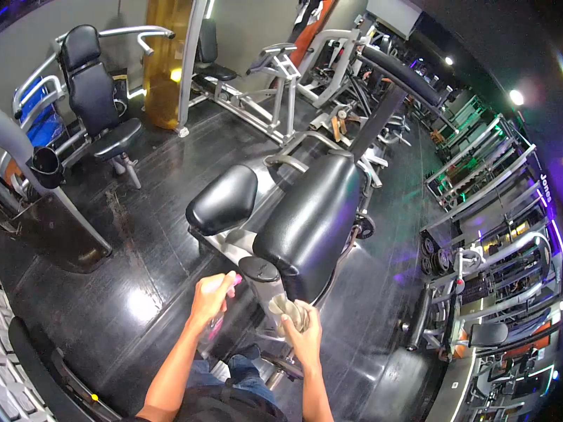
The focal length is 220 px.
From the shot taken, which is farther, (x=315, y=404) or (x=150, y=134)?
(x=150, y=134)

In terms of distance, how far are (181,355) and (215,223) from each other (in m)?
0.660

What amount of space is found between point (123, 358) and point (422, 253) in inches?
122.46

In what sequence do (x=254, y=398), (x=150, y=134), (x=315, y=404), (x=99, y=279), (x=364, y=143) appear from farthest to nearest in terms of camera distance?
(x=150, y=134) → (x=364, y=143) → (x=99, y=279) → (x=254, y=398) → (x=315, y=404)

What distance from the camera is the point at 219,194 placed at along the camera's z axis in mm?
975

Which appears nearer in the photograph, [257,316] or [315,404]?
[315,404]

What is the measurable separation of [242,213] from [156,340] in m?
0.963

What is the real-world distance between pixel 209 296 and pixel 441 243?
9.945 ft

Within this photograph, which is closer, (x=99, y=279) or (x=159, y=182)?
(x=99, y=279)

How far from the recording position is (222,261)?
1381 mm

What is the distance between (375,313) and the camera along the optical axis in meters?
1.721

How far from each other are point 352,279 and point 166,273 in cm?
156.4

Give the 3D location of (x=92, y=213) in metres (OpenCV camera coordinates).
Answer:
(-1.387, 0.012, 1.137)

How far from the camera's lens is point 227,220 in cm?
95.5

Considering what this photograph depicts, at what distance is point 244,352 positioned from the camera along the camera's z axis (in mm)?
1157

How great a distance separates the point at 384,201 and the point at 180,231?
235.5cm

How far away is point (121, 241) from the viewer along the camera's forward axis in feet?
3.837

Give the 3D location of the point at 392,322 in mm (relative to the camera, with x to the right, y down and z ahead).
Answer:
(1119, 1080, 1726)

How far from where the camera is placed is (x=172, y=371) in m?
0.282

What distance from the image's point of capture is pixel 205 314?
1.201 ft

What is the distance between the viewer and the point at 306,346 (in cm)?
37.4

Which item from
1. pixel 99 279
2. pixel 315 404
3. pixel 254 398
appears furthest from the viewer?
pixel 99 279

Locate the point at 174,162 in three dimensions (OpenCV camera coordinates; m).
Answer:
(-0.916, -0.429, 1.676)
